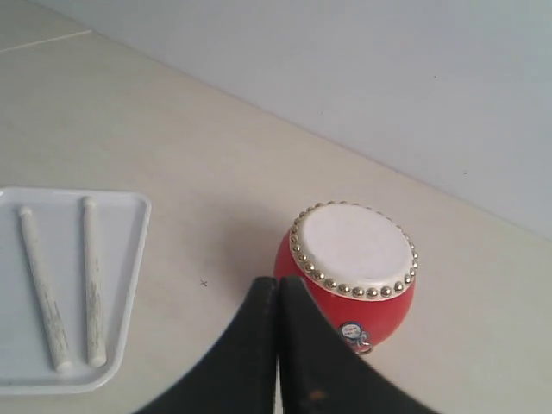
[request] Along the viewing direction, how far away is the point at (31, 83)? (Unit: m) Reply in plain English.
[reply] Roughly 0.754m.
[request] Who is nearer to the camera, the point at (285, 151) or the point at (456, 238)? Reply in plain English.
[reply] The point at (456, 238), it seems.
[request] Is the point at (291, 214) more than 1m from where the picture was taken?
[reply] No
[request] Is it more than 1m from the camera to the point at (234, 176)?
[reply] No
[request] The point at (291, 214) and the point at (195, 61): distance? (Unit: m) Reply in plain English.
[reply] Around 0.436m.
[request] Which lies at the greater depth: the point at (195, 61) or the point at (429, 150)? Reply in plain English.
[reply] The more distant is the point at (195, 61).
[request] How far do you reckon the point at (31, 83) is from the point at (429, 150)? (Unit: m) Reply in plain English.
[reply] Roughly 0.685m.
